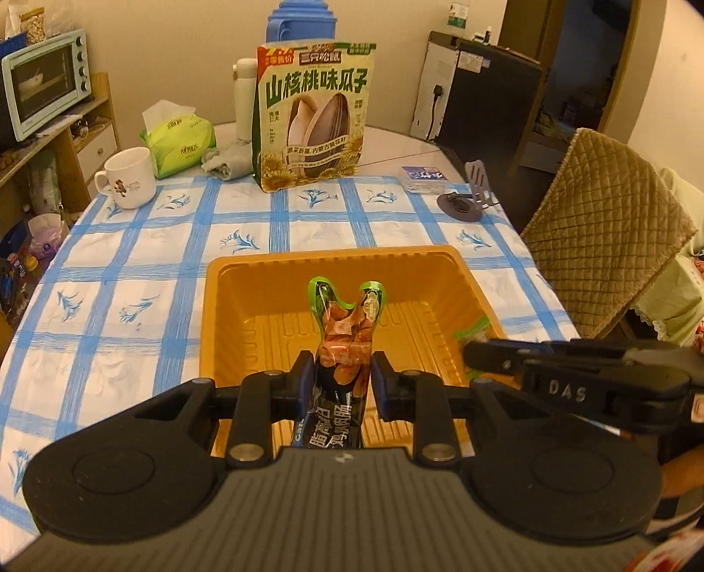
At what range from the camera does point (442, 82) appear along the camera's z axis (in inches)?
33.29

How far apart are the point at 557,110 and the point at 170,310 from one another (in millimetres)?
4519

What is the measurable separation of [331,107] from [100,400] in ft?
1.665

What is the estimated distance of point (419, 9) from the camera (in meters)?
0.837

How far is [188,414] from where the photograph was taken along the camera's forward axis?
71 mm

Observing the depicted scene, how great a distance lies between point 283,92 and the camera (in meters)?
0.411

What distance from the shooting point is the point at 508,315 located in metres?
0.396

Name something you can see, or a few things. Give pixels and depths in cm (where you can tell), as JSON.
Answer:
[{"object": "long green-edged sausage snack pack", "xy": [346, 326], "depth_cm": 15.7}, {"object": "white mug", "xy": [130, 175], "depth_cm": 41.9}, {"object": "tall sunflower-seed bag", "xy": [313, 118], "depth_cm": 47.0}, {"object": "orange tray", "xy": [223, 303], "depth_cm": 30.0}, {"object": "phone stand", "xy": [468, 199]}, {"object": "quilted chair", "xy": [606, 247], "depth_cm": 63.5}]

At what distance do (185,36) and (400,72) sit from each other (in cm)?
80.7

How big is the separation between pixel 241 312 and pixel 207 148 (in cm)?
40.5

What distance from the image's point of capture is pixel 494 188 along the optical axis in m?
1.034

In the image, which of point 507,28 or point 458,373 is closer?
point 458,373

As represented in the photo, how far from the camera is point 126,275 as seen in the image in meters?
0.369

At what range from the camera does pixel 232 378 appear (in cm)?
26.7

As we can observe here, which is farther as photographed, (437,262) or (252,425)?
(437,262)

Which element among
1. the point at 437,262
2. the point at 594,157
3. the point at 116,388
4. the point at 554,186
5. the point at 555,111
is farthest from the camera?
the point at 555,111

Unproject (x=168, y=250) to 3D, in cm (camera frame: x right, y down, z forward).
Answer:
(-24.3, -3.9, 40.9)

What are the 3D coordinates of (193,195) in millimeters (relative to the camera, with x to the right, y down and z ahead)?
(-257, -143, 509)
